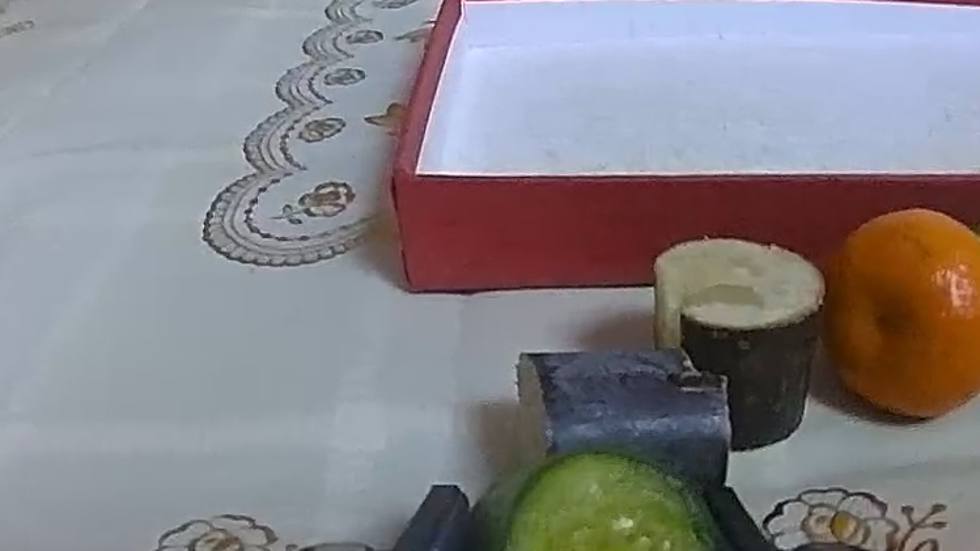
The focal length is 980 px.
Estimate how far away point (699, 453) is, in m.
0.168
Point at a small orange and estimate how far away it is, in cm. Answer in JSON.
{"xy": [915, 295], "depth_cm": 19.4}
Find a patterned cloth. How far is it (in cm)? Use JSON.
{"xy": [35, 295], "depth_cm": 25.7}
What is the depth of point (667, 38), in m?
0.399
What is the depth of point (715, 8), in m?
0.397
